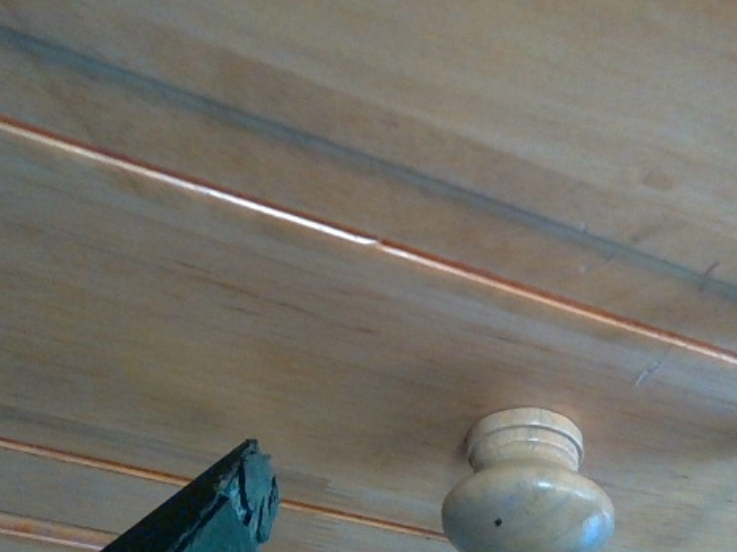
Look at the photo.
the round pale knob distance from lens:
8.6 centimeters
